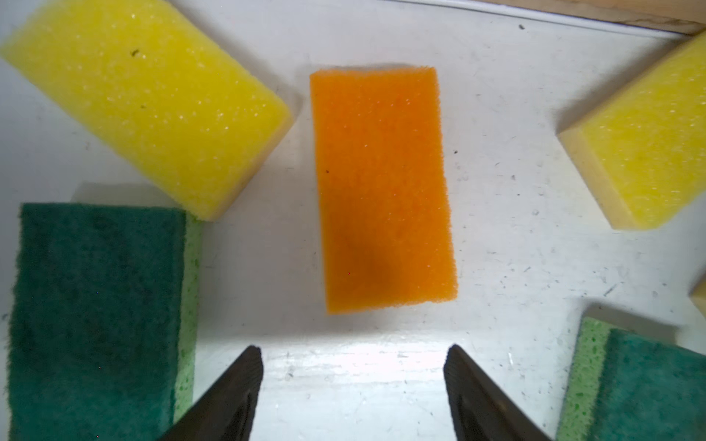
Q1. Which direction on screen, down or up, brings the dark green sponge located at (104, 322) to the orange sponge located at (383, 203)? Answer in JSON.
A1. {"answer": "up"}

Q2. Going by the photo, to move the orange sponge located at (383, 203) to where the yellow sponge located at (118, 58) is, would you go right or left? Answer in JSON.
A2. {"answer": "left"}

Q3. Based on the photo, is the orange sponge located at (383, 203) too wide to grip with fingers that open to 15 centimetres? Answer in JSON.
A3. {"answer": false}

